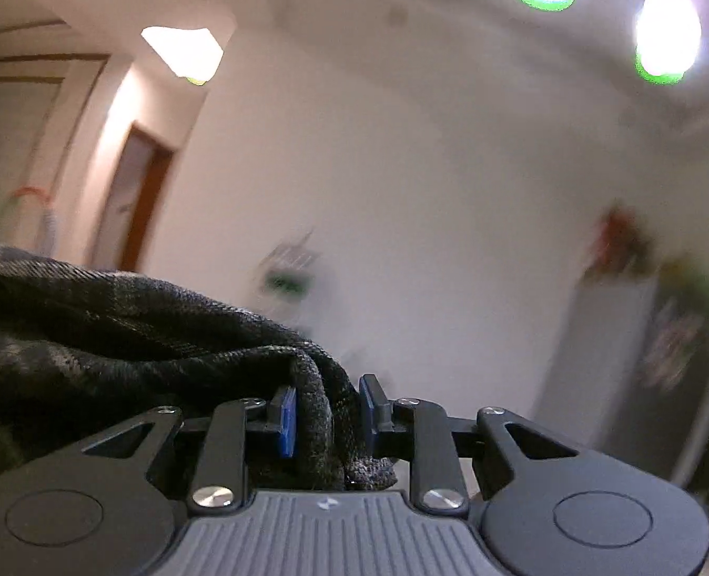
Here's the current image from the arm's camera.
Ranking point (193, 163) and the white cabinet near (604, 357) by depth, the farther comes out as point (193, 163).
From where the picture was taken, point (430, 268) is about 1.6 metres away.
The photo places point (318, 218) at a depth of 1.6 metres.
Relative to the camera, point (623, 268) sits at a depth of 1.5 metres.
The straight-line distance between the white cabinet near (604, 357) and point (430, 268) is 0.8 metres.
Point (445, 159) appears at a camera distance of 1.6 metres.
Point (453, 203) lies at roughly 1.6 metres from the camera.
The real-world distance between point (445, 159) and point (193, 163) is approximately 1.1 metres.
